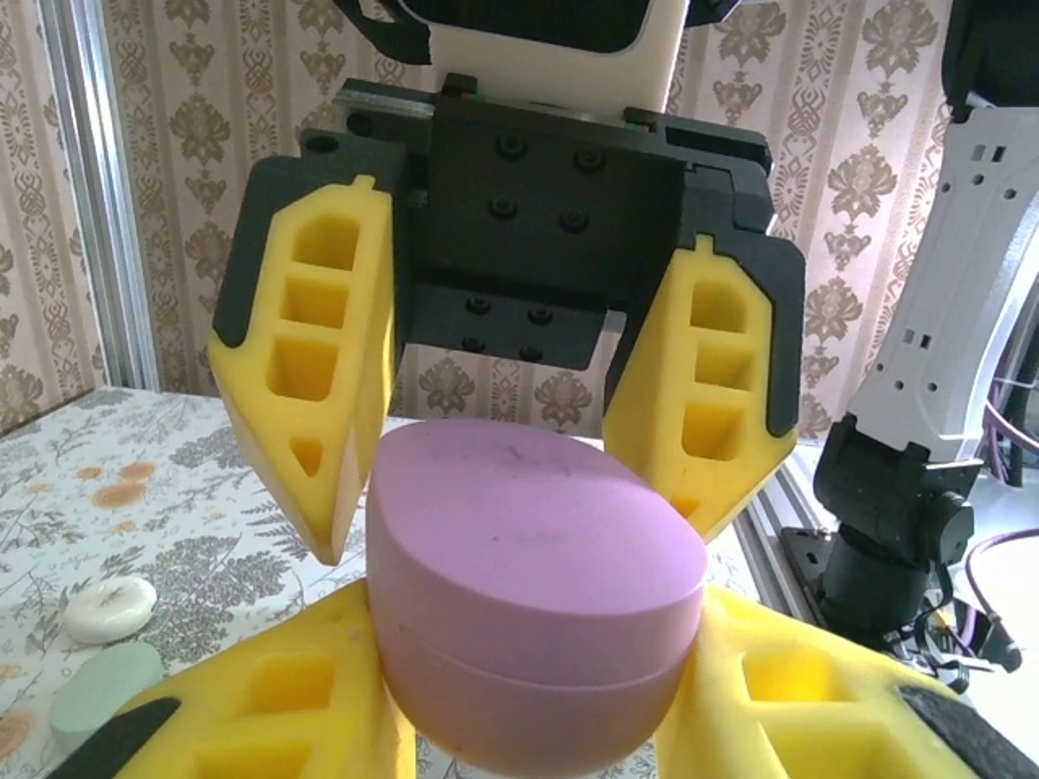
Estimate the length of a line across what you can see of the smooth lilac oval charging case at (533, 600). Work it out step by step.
Real span ≈ 3.7 cm
Endpoints: (368, 582), (700, 619)
Apparent span = sqrt((700 - 368)^2 + (619 - 582)^2) = 334 px
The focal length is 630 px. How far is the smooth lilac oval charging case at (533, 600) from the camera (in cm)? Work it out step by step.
Depth = focal length * real span / apparent span = 630 * 3.7 / 334 = 7.0 cm
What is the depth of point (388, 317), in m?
0.125
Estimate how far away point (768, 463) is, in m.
0.109
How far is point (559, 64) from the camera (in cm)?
13.3
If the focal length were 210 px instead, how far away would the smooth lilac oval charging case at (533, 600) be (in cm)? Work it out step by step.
Depth = focal length * real span / apparent span = 210 * 3.7 / 334 = 2.3 cm
